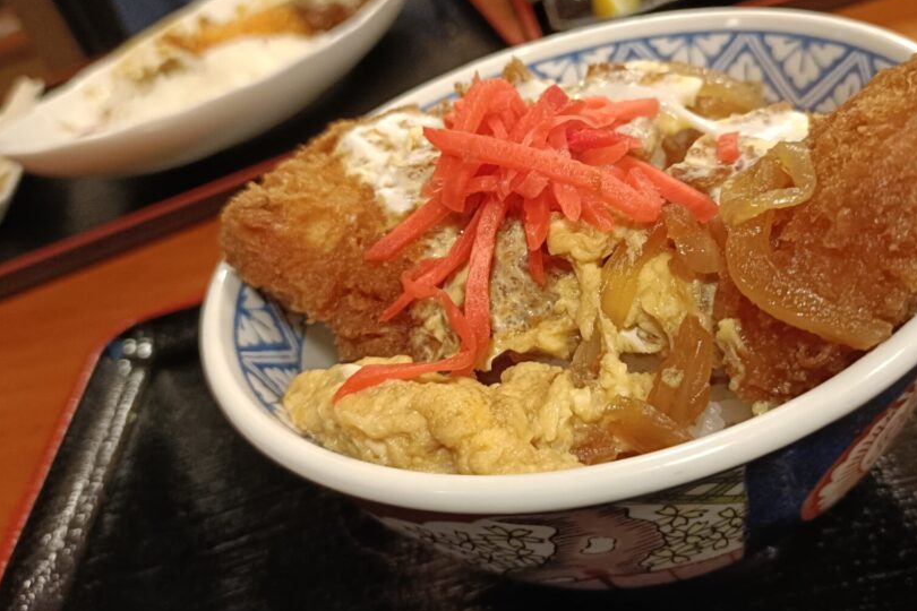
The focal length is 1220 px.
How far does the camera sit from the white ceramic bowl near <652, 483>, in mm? 237 mm
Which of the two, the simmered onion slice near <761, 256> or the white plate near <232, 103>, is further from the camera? the white plate
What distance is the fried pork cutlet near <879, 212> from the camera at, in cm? 25.1 cm
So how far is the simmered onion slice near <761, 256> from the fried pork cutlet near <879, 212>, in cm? 2.6 cm
